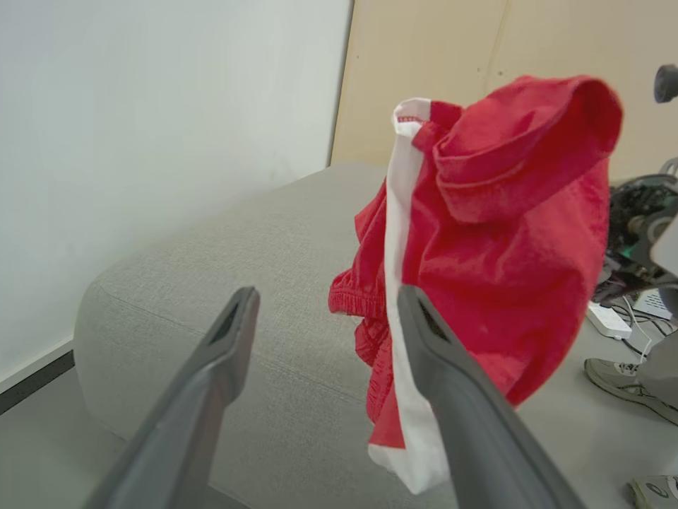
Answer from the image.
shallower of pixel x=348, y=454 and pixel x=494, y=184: Pixel x=494, y=184.
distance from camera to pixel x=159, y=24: 659 millimetres.
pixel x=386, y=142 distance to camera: 1484 millimetres.
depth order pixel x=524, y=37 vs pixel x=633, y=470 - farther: Pixel x=524, y=37.
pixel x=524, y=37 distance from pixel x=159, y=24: 1137 millimetres.
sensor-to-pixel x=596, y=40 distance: 1112 millimetres.
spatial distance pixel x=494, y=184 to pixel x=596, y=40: 1397 millimetres.
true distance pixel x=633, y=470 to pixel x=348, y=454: 720 millimetres.
